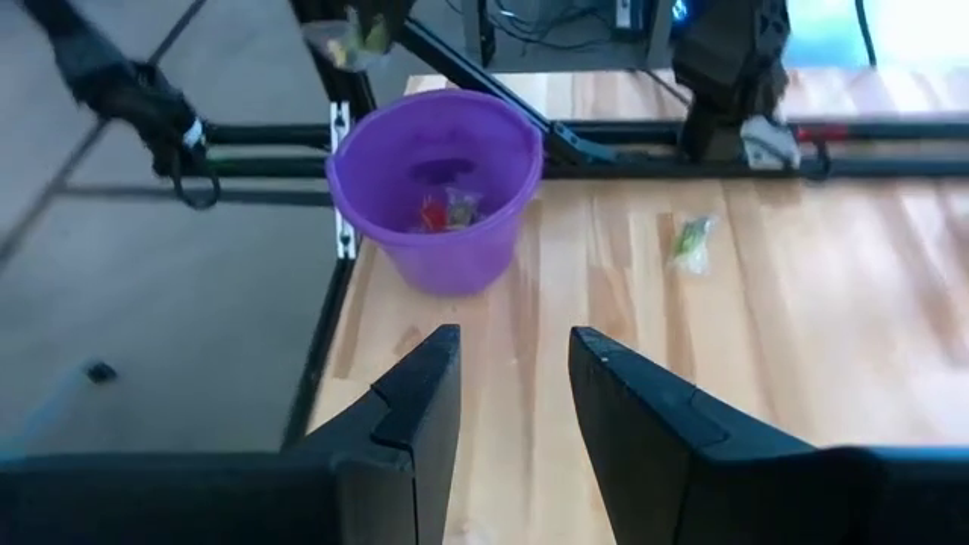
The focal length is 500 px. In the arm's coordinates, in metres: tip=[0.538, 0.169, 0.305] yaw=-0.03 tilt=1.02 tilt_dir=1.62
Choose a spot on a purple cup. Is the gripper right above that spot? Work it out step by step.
Purple cup: pixel (436, 180)
Where the gripper would land: below the image
Gap right in the image ≈ -0.083 m
Gap up in the image ≈ 0.317 m
Image right, in the arm's axes = (cos(yaw), sin(yaw)) = (cos(-0.03), sin(-0.03)) = (1.000, -0.030)
Image up, in the arm's axes = (-sin(yaw), cos(yaw)) = (0.030, 1.000)
Move = gap right × image right + gap up × image up = -0.083 × (1.000, -0.030) + 0.317 × (0.030, 1.000) = (-0.073, 0.319) m
New position = tip + move = (0.538, 0.169) + (-0.073, 0.319) = (0.465, 0.488) m
Length of the move = √((-0.073)² + 0.319²) = 0.327 m
Lined up (within 0.02 m)? 0.327 ≥ 0.02, so no
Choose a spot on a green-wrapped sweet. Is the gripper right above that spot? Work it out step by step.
Green-wrapped sweet: pixel (692, 239)
Where the gripper would land: below the image
Gap right in the image ≈ 0.159 m
Gap up in the image ≈ 0.259 m
Image right, in the arm's axes = (cos(yaw), sin(yaw)) = (cos(-0.03), sin(-0.03)) = (1.000, -0.030)
Image up, in the arm's axes = (-sin(yaw), cos(yaw)) = (0.030, 1.000)
Move = gap right × image right + gap up × image up = 0.159 × (1.000, -0.030) + 0.259 × (0.030, 1.000) = (0.167, 0.254) m
New position = tip + move = (0.538, 0.169) + (0.167, 0.254) = (0.705, 0.423) m
Length of the move = √(0.167² + 0.254²) = 0.304 m
Lined up (within 0.02 m)? 0.304 ≥ 0.02, so no
